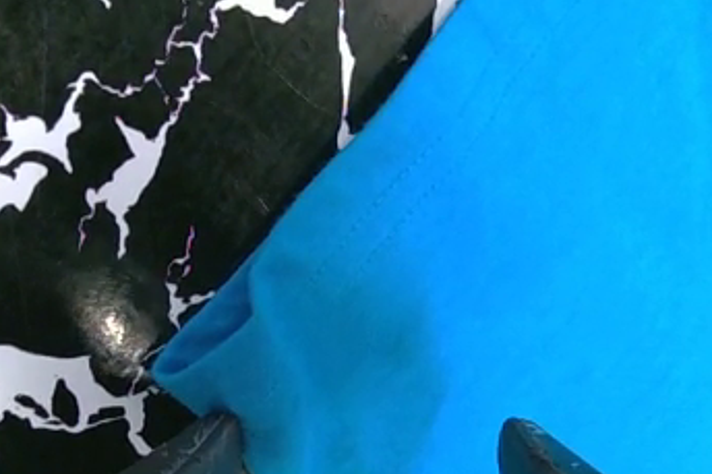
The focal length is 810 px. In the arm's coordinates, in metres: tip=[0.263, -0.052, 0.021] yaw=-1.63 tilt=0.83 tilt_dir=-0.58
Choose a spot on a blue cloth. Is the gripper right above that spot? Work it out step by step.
Blue cloth: at (686, 208)
Going straight down, the gripper lands at: (332, 425)
Error right in the picture ≈ 0.094 m
Error up in the picture ≈ 0.044 m
Picture right, in the arm's axes = (cos(yaw), sin(yaw)) = (cos(-1.63), sin(-1.63)) = (-0.059, -0.998)
Picture up, in the arm's axes = (-sin(yaw), cos(yaw)) = (0.998, -0.059)
Move = error right · picture right + error up · picture up = 0.094 · (-0.059, -0.998) + 0.044 · (0.998, -0.059) = (0.038, -0.096) m
New position = tip + move = (0.263, -0.052) + (0.038, -0.096) = (0.301, -0.148) m
Distance to move = √(0.038² + (-0.096)²) = 0.103 m
Lined up (within 0.02 m)? 0.103 ≥ 0.02, so no
